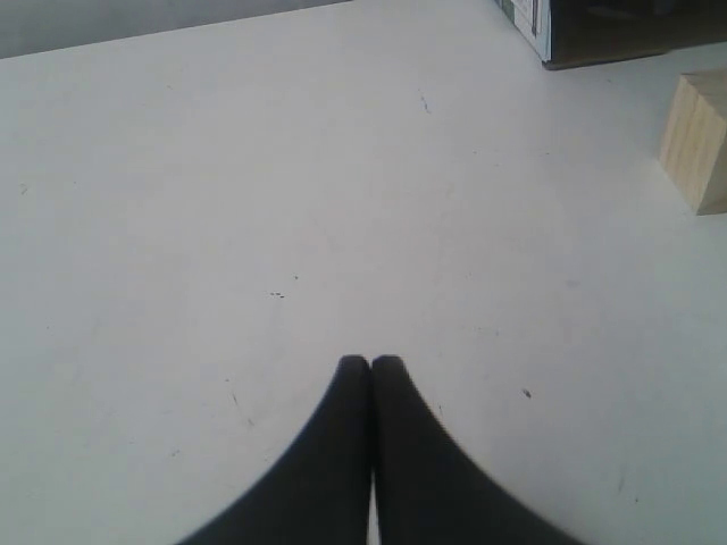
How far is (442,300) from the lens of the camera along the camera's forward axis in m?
0.28

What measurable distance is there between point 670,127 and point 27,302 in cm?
37.1

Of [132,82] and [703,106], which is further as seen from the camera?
[132,82]

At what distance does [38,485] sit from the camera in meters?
0.22

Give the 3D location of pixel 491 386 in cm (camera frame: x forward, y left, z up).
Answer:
(23.5, -5.4, -5.8)

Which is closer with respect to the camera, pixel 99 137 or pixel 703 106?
pixel 703 106

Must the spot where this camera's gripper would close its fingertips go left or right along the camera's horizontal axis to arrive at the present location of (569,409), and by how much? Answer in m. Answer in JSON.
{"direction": "right", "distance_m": 0.081}

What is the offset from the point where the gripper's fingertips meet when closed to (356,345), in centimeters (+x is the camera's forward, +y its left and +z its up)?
(14.0, 0.4, -1.4)

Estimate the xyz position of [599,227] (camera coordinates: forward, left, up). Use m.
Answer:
(0.303, -0.128, 0.011)

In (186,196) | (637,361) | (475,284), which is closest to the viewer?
(637,361)

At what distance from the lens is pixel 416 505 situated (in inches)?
2.59

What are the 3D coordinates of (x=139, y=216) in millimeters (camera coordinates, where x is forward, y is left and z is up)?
(361, 143, 20)

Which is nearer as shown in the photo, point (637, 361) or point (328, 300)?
point (637, 361)

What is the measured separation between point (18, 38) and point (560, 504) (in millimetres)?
696

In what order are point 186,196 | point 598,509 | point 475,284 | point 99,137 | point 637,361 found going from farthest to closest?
point 99,137 > point 186,196 > point 475,284 > point 637,361 > point 598,509

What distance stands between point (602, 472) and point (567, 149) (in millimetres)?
220

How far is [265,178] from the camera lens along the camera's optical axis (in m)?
0.38

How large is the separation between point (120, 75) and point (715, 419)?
55.2cm

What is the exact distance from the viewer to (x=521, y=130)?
387 millimetres

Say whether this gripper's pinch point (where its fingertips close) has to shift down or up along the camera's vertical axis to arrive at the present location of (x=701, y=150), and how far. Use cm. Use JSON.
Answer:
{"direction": "up", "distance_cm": 8.1}

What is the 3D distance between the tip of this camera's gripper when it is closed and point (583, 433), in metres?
0.13

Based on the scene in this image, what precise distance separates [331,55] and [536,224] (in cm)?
30.4

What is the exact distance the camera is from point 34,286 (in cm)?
31.8

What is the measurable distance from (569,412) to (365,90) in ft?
1.05

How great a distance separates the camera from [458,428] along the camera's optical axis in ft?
0.73

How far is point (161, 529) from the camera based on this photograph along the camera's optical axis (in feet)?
0.67

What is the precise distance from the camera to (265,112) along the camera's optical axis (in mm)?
455
